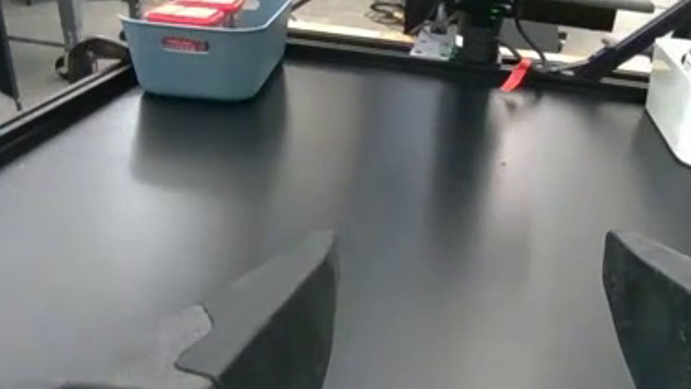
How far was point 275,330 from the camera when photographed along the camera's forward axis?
76 mm

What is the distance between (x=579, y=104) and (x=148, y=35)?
1.526ft

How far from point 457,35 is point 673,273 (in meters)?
0.744

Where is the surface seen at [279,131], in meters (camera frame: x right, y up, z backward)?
(-0.060, 0.059, -0.562)

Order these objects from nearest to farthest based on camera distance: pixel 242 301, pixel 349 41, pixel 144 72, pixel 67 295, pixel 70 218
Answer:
pixel 242 301 < pixel 67 295 < pixel 70 218 < pixel 144 72 < pixel 349 41

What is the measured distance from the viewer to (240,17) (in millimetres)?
742

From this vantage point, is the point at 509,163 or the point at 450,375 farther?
the point at 509,163

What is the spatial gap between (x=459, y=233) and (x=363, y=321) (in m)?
0.117

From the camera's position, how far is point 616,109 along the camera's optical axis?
2.139 ft

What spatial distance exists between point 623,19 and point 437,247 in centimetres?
82.1

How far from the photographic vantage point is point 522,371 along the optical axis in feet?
0.993

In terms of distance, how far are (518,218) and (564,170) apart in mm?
109

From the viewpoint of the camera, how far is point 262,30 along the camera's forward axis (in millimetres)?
593

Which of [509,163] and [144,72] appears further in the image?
[144,72]

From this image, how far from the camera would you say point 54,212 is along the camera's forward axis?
424mm

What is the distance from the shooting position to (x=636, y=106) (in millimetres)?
667

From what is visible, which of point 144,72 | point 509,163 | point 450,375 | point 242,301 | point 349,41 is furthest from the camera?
point 349,41

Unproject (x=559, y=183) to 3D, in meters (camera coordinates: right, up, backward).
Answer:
(0.184, 0.009, -0.497)

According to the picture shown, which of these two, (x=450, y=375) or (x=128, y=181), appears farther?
(x=128, y=181)

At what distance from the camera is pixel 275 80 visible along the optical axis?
681mm

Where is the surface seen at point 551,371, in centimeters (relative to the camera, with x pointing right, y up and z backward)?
(10.6, -9.1, -30.3)

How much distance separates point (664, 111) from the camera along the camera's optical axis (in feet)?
1.936

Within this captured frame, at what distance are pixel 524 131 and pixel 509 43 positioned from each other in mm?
291
